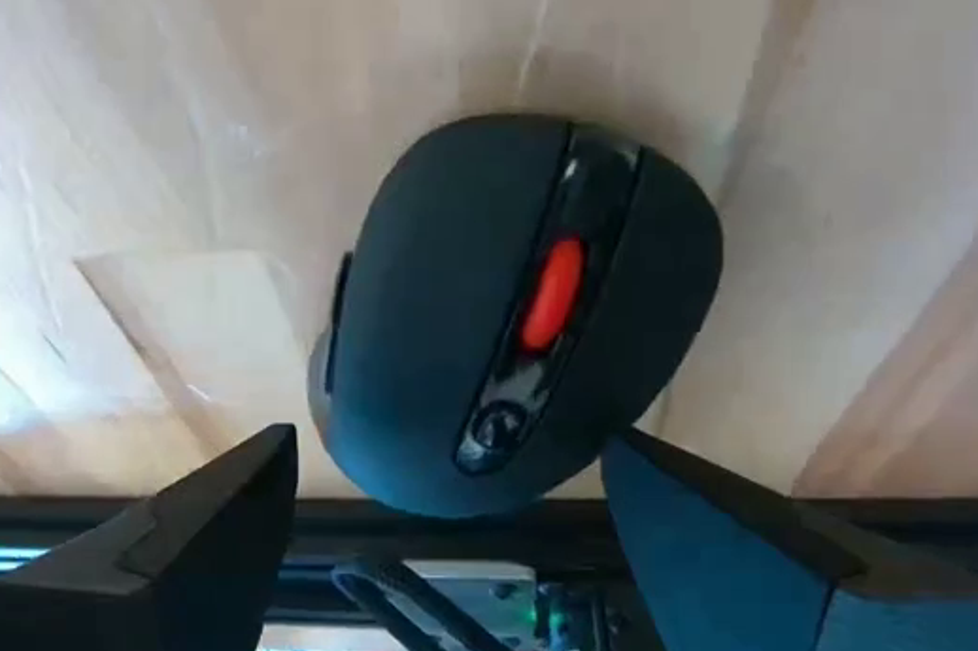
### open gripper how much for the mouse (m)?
0.056 meters

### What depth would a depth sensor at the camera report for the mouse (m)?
0.088 meters

